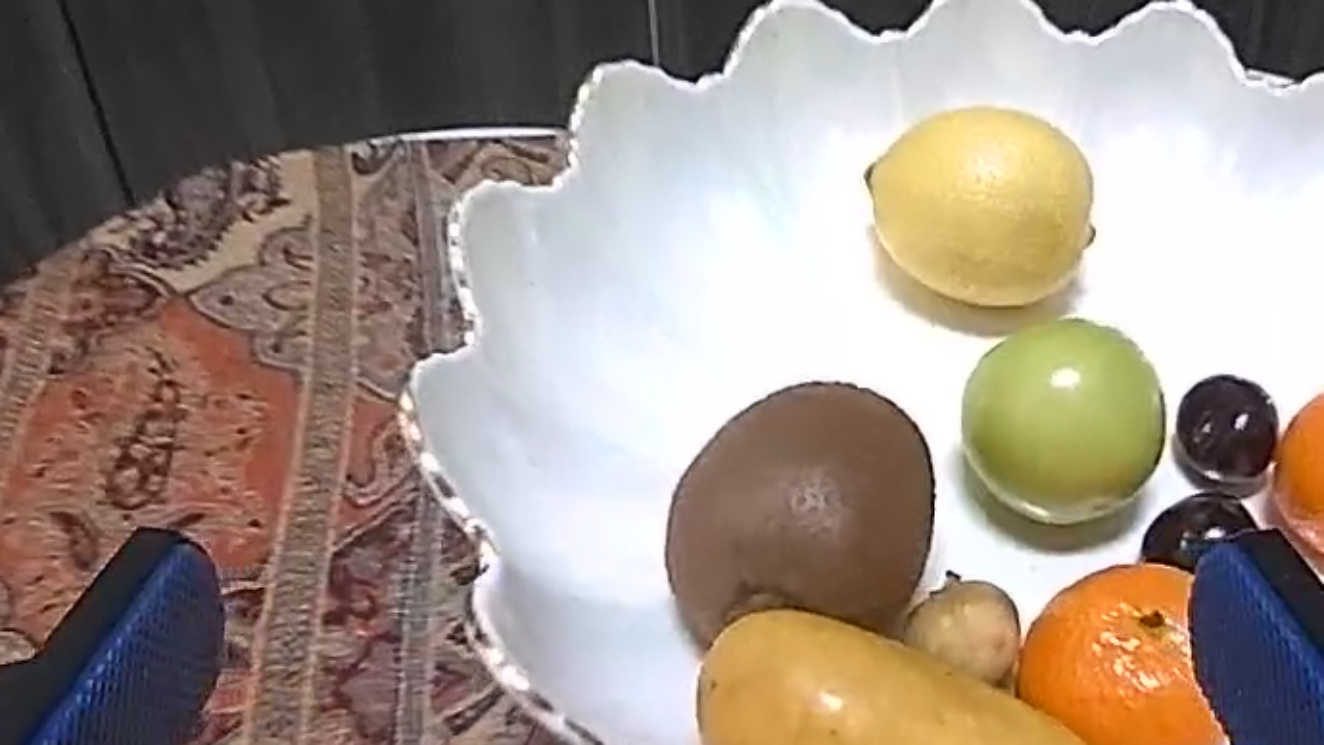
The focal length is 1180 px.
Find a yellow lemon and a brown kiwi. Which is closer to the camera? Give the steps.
Yellow lemon: at (981, 202), depth ≈ 29.9 cm
Brown kiwi: at (810, 496), depth ≈ 22.0 cm
Comparison: 22.0 < 29.9
Closer to the camera: brown kiwi
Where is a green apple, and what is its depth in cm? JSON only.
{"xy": [1065, 409], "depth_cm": 24.7}
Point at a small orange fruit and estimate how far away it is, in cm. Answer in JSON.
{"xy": [1108, 644], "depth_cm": 20.1}
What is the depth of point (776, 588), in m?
0.21
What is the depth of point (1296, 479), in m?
0.24
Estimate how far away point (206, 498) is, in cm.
28.5
